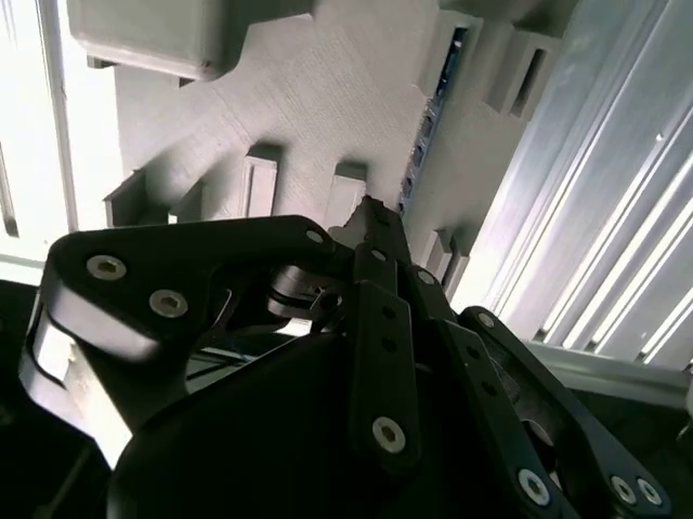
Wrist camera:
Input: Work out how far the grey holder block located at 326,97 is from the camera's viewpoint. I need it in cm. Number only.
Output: 21.3
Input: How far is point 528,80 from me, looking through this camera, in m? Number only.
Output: 0.189
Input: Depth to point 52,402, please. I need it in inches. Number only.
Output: 3.3
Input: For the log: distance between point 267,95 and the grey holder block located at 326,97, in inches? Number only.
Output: 1.1
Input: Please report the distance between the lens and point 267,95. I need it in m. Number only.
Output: 0.213
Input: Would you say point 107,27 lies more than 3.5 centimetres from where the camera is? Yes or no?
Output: yes
